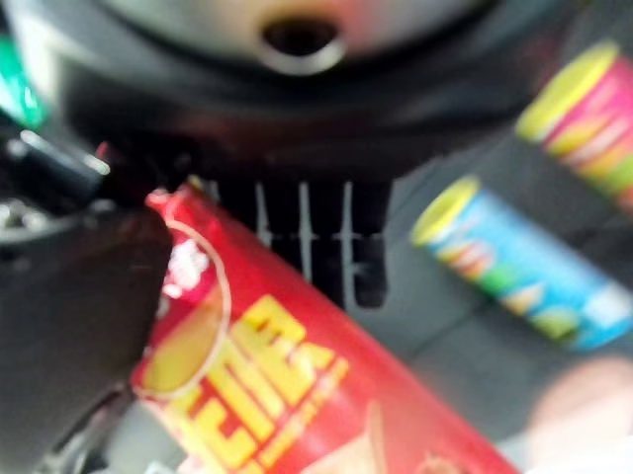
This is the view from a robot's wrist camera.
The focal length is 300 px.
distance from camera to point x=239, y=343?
That's 7.6 cm.
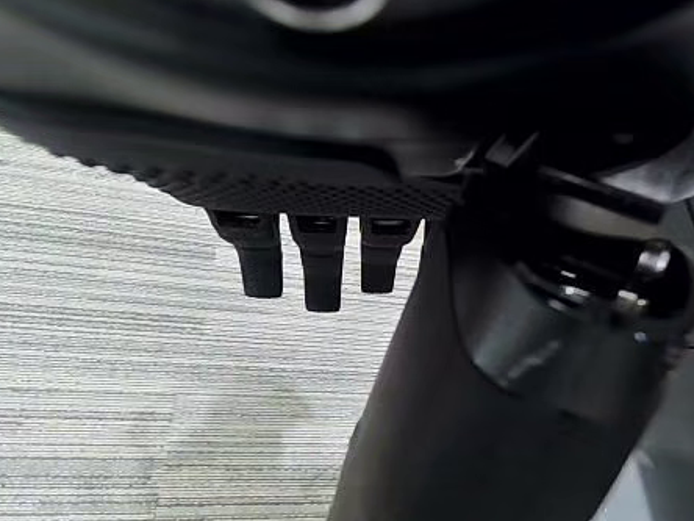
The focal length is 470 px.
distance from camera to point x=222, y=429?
That's 58.6 cm.
